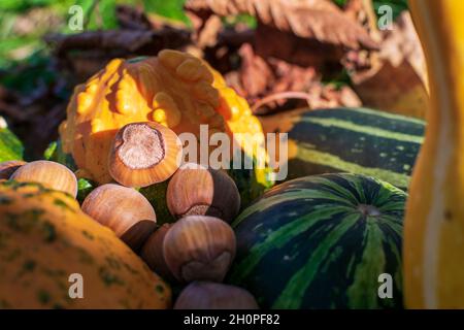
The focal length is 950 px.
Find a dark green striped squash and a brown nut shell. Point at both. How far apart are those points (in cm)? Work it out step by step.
Dark green striped squash: at (322, 243), depth ≈ 29.7 cm
Brown nut shell: at (214, 297), depth ≈ 27.9 cm
Difference across the image ≈ 3.6 cm
Depth difference = 29.7 − 27.9 = 1.8 cm
Distance = √(difference across the image² + depth difference²) = √(3.6² + 1.8²) = 4.0 cm
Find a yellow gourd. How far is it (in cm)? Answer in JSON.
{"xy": [151, 101], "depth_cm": 35.6}
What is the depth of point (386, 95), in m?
0.522
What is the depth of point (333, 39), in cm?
48.2
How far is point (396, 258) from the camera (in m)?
0.296
